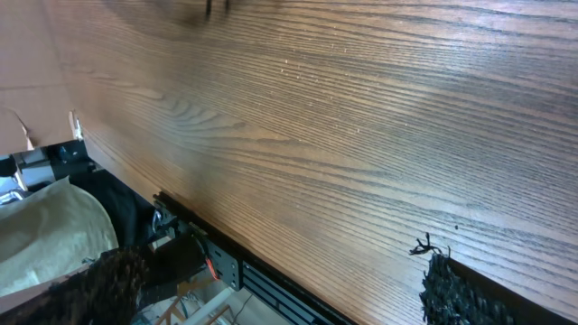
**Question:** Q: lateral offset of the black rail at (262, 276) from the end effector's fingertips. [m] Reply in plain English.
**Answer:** The side-to-side move that centers the gripper on the black rail at (262, 276) is 0.036 metres left.

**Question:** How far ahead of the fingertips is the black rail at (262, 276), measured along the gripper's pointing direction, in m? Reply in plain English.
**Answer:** Looking down the gripper's axis, the fingertips are behind the black rail at (262, 276) by 0.235 metres.

